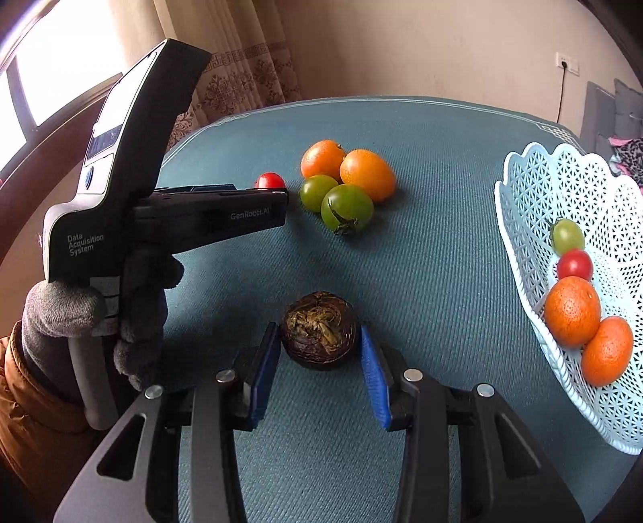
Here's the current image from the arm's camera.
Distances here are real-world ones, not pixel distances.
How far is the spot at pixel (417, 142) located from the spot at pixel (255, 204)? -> 207 mm
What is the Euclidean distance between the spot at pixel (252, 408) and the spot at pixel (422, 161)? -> 235 mm
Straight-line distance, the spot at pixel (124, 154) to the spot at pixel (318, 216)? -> 142 mm
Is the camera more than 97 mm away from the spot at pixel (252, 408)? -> No
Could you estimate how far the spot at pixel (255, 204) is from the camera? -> 119 mm
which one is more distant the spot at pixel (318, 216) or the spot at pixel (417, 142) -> The spot at pixel (417, 142)
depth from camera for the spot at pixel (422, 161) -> 207 mm
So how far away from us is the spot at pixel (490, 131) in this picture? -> 230 mm
